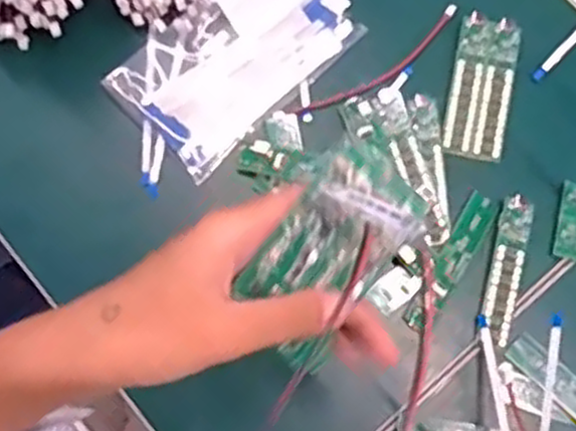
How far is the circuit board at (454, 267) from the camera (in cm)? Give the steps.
Edges: (490, 198), (409, 326)
Actual span ~ 8.4 cm
Span in pixels = sqrt((490 - 409)**2 + (326 - 198)**2) = 151 px
Focal length ~ 770 px
Distance = focal length * actual span / span in pixels = 770 * 8.4 / 151 = 42.8 cm
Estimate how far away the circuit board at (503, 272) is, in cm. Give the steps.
Edges: (520, 195), (492, 339)
Actual span ~ 8.1 cm
Span in pixels = sqrt((520 - 492)**2 + (339 - 195)**2) = 147 px
Distance = focal length * actual span / span in pixels = 770 * 8.1 / 147 = 42.4 cm
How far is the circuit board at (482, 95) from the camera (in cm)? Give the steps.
Edges: (491, 18), (468, 158)
Actual span ~ 8.3 cm
Span in pixels = sqrt((491 - 468)**2 + (158 - 18)**2) = 142 px
Distance = focal length * actual span / span in pixels = 770 * 8.3 / 142 = 45.0 cm
